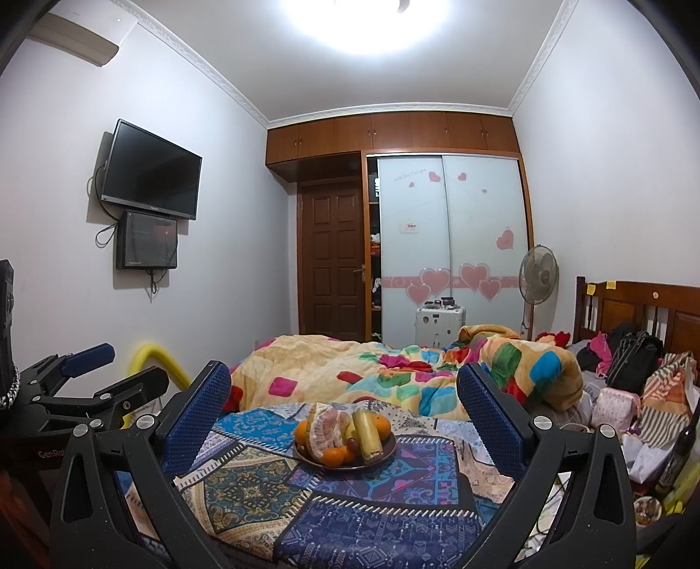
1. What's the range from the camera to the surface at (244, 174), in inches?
85.3 inches
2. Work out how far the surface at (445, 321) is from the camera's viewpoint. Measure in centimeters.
186.2 centimeters
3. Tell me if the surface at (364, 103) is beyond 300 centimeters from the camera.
No
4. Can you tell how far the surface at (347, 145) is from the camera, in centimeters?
231.6 centimeters
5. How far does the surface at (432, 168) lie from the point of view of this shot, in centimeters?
219.4 centimeters
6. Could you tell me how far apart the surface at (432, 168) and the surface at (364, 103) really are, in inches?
36.7 inches
